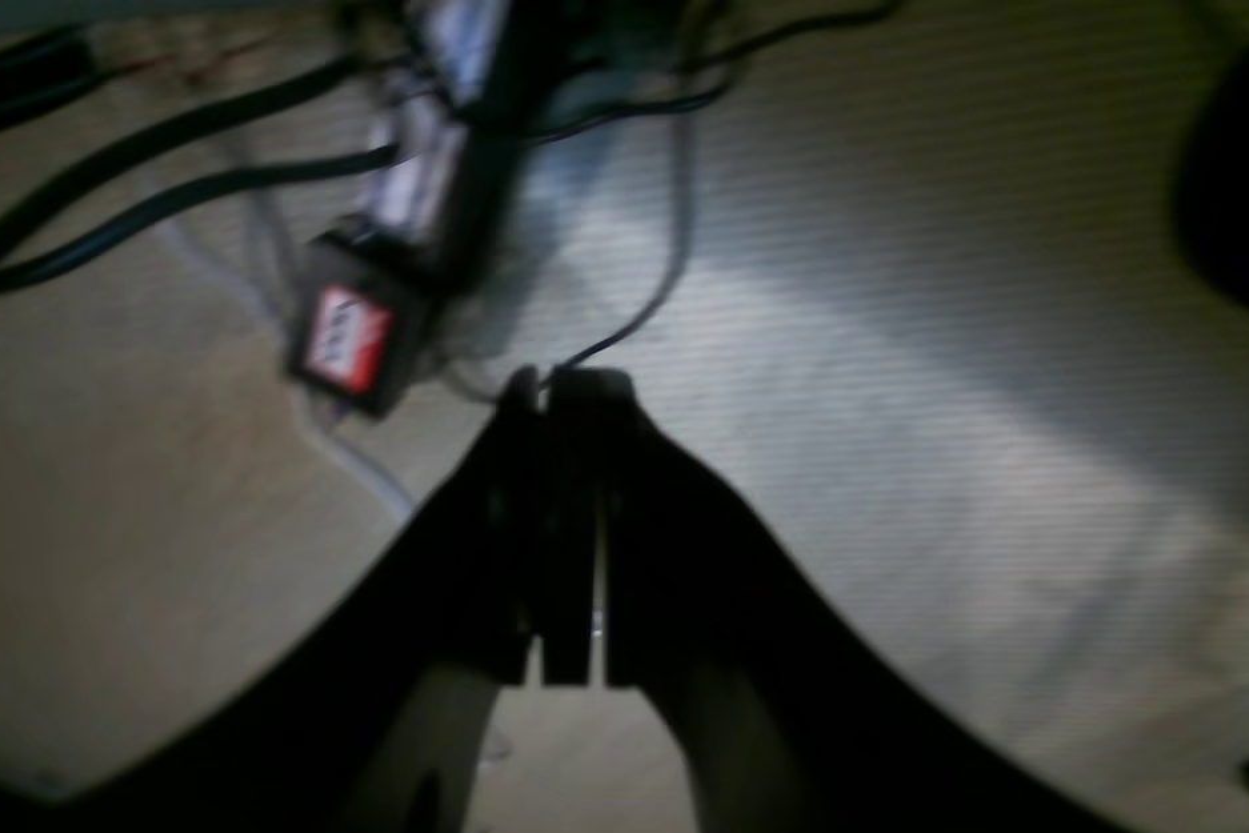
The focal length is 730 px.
Operator: Would the labelled box located at <348, 339> go between two walls 50 mm apart?
1: No
2: Yes
Robot: 1
Operator: For this image, determine the depth of the labelled box located at <348, 339>.
1: 1031 mm
2: 532 mm
Robot: 2
